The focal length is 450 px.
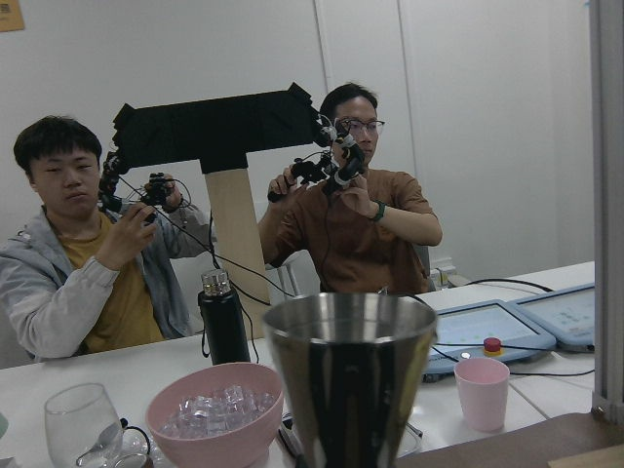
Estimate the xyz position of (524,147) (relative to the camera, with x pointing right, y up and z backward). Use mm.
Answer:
(1182, 497, -2534)

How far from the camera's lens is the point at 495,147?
2501 mm

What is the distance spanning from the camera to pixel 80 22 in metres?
2.031

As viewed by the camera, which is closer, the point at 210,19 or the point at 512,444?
the point at 512,444

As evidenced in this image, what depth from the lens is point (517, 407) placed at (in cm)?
69.9

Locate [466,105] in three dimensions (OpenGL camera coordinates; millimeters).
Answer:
(823, 700, -2424)

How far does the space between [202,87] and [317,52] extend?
1.938 feet

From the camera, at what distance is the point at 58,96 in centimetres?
206.6

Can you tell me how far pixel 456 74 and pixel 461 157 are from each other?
1.421 feet

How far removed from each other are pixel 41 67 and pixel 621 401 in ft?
7.829

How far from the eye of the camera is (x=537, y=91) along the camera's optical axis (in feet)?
8.148

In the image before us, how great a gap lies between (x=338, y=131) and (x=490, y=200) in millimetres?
1750

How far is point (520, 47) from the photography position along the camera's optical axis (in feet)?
7.935

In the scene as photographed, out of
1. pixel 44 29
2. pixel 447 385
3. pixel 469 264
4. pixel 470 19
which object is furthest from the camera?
pixel 469 264

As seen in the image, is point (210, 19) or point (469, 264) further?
point (469, 264)

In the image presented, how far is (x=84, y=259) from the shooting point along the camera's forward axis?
1246 millimetres

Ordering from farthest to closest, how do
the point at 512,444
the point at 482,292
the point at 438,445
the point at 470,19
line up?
the point at 470,19 → the point at 482,292 → the point at 438,445 → the point at 512,444

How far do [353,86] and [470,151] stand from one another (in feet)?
4.076

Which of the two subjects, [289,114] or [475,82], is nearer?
[289,114]

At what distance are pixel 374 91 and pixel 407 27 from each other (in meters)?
0.349

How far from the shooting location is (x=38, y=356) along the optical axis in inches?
42.79

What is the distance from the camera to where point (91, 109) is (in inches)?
82.80

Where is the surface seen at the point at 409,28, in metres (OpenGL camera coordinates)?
(0.487, 1.050, -2.289)
